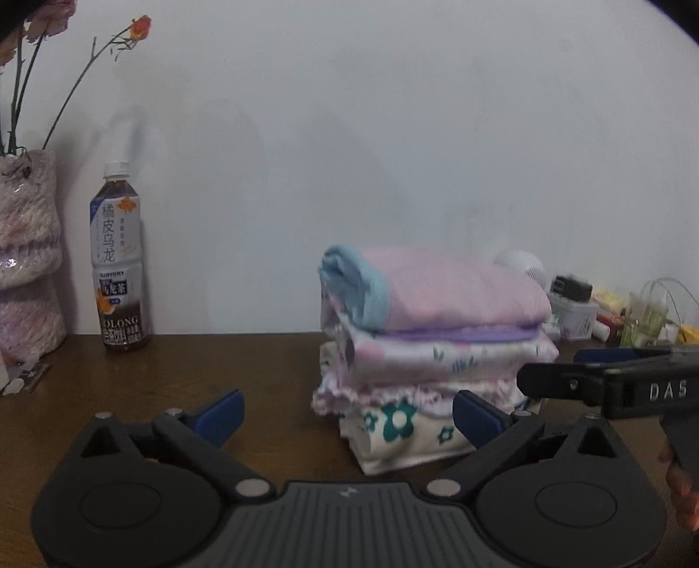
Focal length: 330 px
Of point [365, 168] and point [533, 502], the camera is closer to point [533, 502].
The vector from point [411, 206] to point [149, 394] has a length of 36.8 centimetres.
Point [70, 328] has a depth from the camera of 32.4 centimetres.
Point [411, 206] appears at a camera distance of 39.7 centimetres.
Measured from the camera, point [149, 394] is 24.5 centimetres away.
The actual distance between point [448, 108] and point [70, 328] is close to 59.5 centimetres.
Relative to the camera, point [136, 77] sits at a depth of 24.9 centimetres.
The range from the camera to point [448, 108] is 35.7 centimetres.
